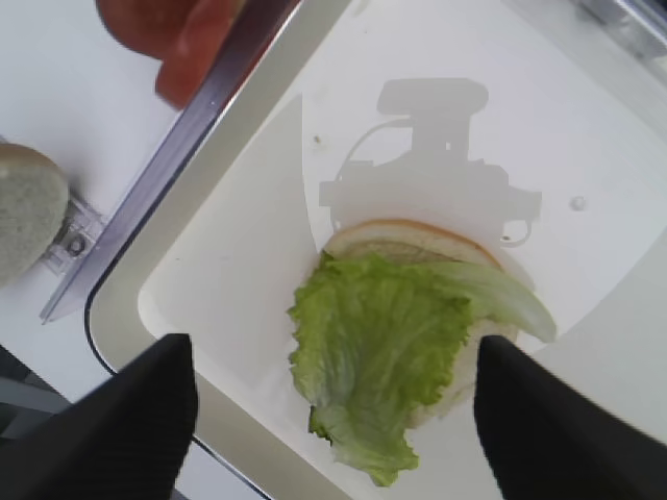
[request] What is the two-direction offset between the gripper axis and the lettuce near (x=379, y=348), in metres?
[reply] 0.016m to the right / 0.031m down
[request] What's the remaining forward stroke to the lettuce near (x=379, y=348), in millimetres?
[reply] about 56mm
